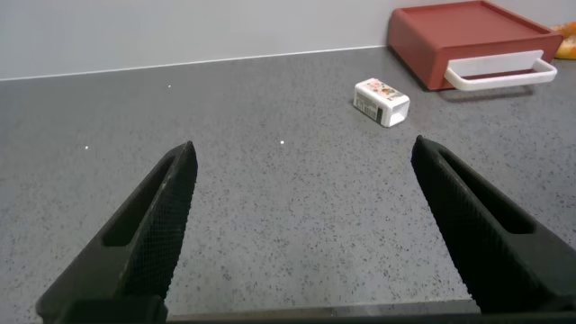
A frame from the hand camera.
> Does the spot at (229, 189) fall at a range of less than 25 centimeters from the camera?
No.
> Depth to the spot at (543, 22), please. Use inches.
24.7 inches.
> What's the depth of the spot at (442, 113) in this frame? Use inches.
17.8 inches.
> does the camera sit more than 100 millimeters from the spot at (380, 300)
Yes.
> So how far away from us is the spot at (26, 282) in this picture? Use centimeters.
29.4 centimeters.
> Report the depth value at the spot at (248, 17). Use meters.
0.622 meters.
